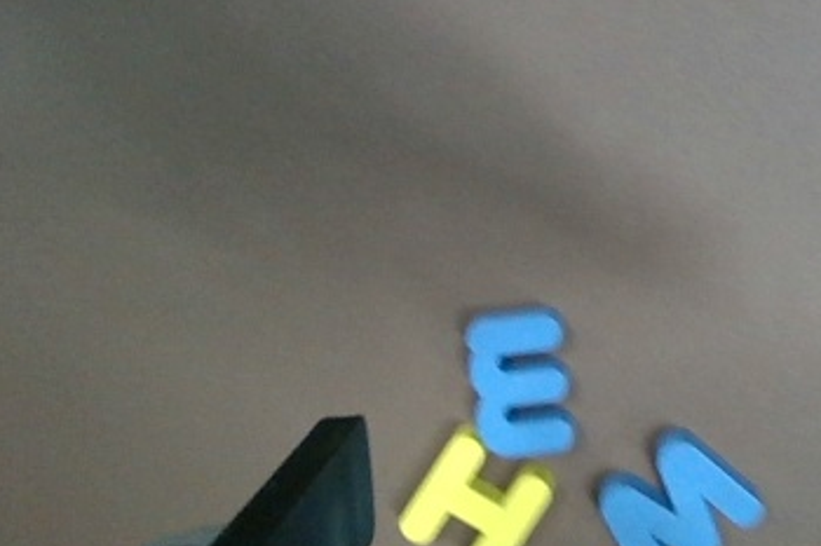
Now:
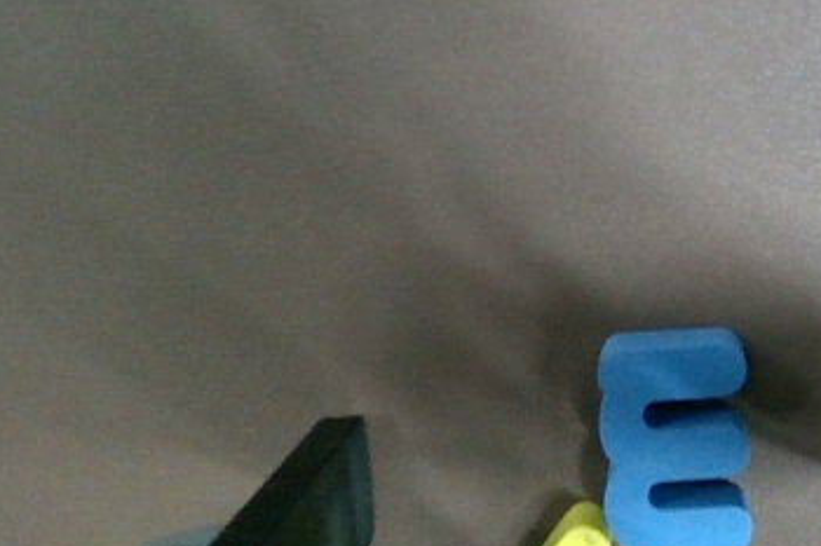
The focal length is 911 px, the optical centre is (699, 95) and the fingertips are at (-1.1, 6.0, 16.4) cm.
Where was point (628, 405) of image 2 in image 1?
[487, 359]
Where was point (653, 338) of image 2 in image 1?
[501, 316]
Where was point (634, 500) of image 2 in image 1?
[496, 419]
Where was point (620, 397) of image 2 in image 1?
[482, 353]
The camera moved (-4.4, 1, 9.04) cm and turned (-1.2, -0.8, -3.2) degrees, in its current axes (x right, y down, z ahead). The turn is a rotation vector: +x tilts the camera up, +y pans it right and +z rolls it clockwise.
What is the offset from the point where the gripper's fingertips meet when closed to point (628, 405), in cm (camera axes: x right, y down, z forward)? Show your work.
Same point in image 1: (487, 359)
Lens distortion: small
Without the rotation = (487, 359) rotated by (1.2, 0.8, 3.2) degrees = (488, 326)
Parallax in x = 488 − 628 = -140 px
Pixels from centre = 488 − 699 = -211 px
Depth = (focal length × move right − pixels from centre × move ahead) / parallax = (911 × (-4.4) − (-211) × 9.04) / (-140) = (-4008.4 − (-1907.44)) / (-140) = -2100.96 / (-140) = 15.0 cm
Right of the camera = (x − centre x) × depth / focal length = (628 − 699) × 15.0 / 911 = -1.2 cm
Down from the camera = (y − centre y) × depth / focal length = (405 − 95) × 15.0 / 911 = 5.1 cm
From the fingertips = (right, down, depth) − fingertips = (-1.2, 5.1, 15.0) − (-1.1, 6.0, 16.4) = (-0.1, -0.9, -1.4) cm
Would closing now pinch that exact spot? yes
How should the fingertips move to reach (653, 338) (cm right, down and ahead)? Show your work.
Same point in image 1: (501, 316)
Lens distortion: small
Without the rotation = (501, 316) rotated by (1.2, 0.8, 3.2) degrees = (504, 284)
Parallax in x = 504 − 653 = -149 px
Pixels from centre = 504 − 699 = -195 px
Depth = (focal length × move right − pixels from centre × move ahead) / parallax = (911 × (-4.4) − (-195) × 9.04) / (-149) = (-4008.4 − (-1762.8)) / (-149) = -2245.6 / (-149) = 15.1 cm
Right of the camera = (x − centre x) × depth / focal length = (653 − 699) × 15.1 / 911 = -0.8 cm
Down from the camera = (y − centre y) × depth / focal length = (338 − 95) × 15.1 / 911 = 4.0 cm
From the fingertips = (right, down, depth) − fingertips = (-0.8, 4.0, 15.1) − (-1.1, 6.0, 16.4) = (0.3, -2.0, -1.3) cm
Would closing now pinch that exact spot? no
